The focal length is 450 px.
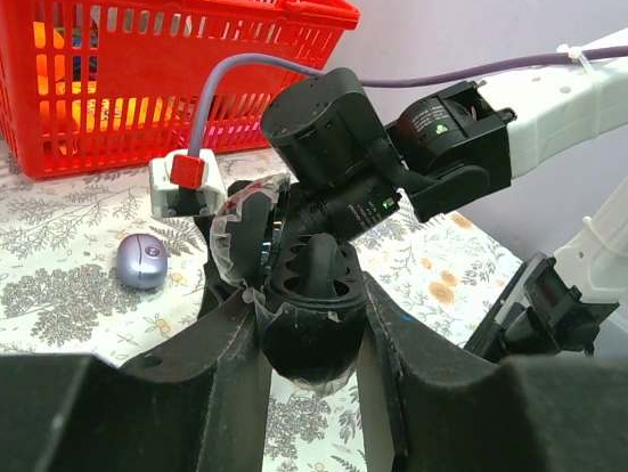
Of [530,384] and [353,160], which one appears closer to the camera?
[530,384]

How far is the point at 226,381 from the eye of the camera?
62 millimetres

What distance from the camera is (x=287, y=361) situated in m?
0.10

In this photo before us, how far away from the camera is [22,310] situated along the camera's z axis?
0.39 meters

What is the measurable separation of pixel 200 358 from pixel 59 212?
476 mm

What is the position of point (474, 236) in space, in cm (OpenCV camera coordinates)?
(27.8, 0.1, 76.9)

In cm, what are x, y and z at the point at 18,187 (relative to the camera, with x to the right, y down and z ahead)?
(-32.0, -5.3, 48.2)

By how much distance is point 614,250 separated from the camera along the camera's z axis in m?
0.43

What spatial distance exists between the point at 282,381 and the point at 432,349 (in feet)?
1.22

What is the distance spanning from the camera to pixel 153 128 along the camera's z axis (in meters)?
0.54

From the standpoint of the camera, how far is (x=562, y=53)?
303mm

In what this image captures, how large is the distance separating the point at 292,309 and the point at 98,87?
0.45 metres

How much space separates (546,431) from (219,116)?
2.007 feet

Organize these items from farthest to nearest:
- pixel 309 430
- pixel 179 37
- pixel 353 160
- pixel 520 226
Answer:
1. pixel 520 226
2. pixel 179 37
3. pixel 309 430
4. pixel 353 160

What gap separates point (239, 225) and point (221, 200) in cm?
20.2

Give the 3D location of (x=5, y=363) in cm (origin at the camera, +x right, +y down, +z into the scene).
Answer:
(-2.4, 1.0, 3.4)

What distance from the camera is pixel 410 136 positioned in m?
0.32

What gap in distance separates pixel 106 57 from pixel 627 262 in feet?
1.81

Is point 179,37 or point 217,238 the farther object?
point 179,37

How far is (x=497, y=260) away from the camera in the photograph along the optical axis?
73.8cm

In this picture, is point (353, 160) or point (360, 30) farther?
point (360, 30)

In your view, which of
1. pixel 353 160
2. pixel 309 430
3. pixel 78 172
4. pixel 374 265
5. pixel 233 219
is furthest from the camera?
pixel 374 265

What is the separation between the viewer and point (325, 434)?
40.6cm
